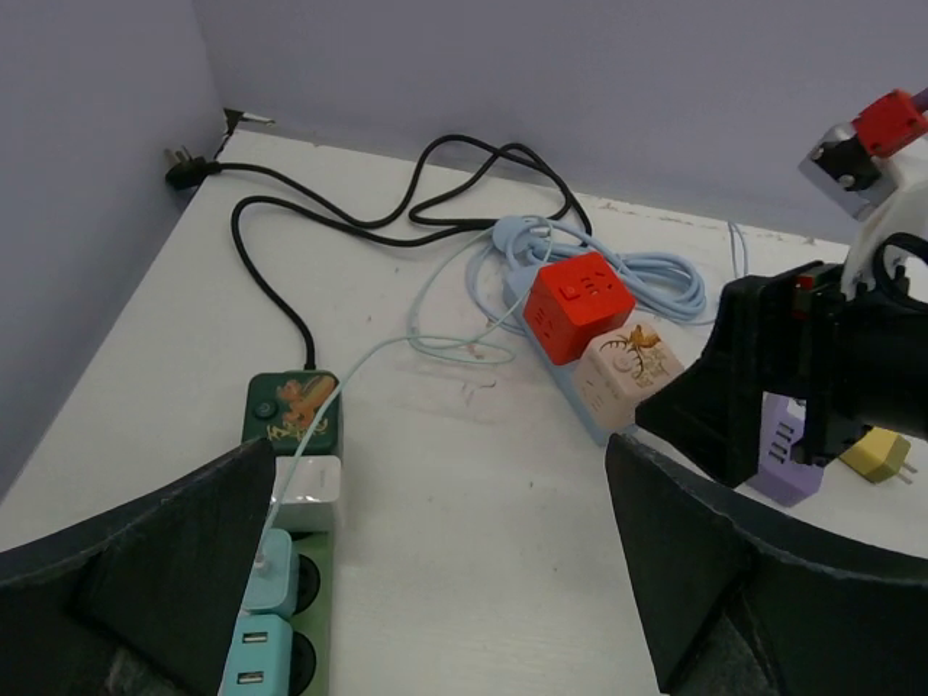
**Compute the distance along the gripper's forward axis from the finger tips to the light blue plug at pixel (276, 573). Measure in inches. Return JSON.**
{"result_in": 1.3}

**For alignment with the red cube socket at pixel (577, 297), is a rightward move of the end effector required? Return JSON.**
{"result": true}

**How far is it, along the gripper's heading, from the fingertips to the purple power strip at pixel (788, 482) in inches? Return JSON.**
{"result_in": 5.0}

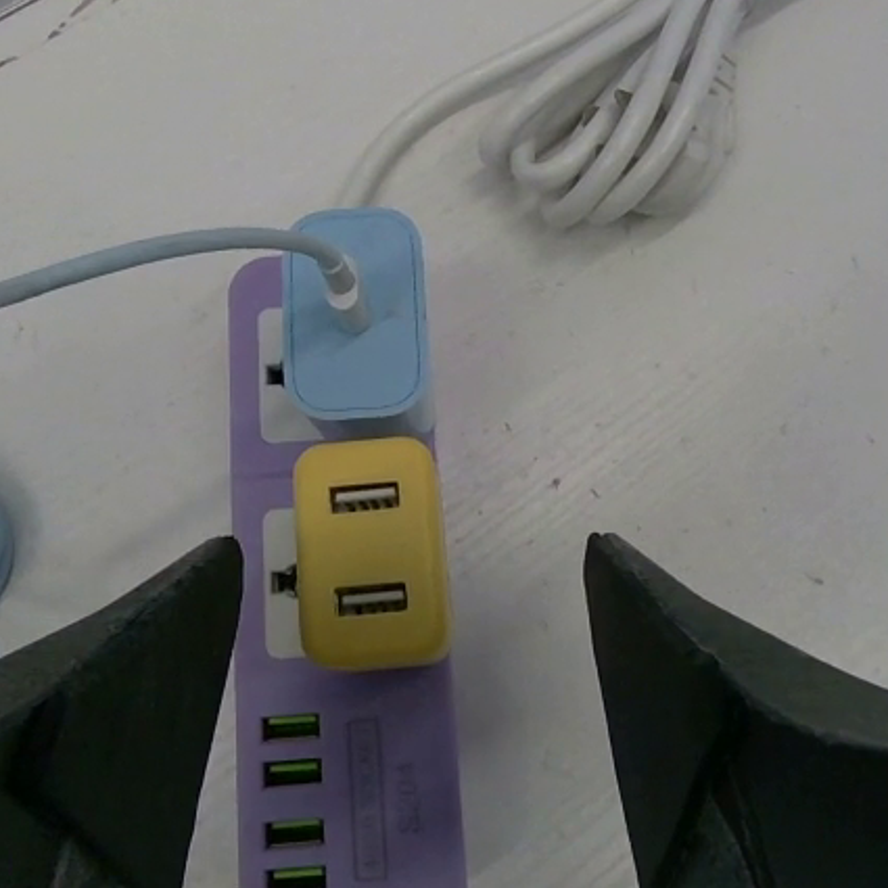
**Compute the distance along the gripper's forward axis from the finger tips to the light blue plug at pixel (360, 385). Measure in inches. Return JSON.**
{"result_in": 1.0}

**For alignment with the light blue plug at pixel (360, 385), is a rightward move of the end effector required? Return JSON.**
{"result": false}

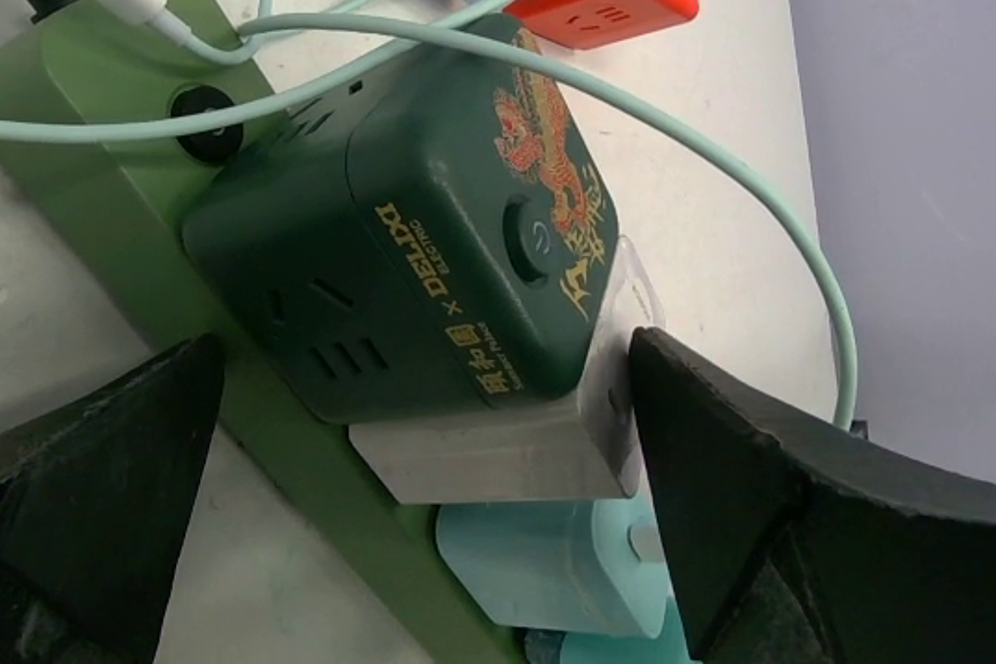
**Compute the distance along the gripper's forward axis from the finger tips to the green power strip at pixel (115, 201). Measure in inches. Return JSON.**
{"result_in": 0.5}

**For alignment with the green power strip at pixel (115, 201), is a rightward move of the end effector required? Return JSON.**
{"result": false}

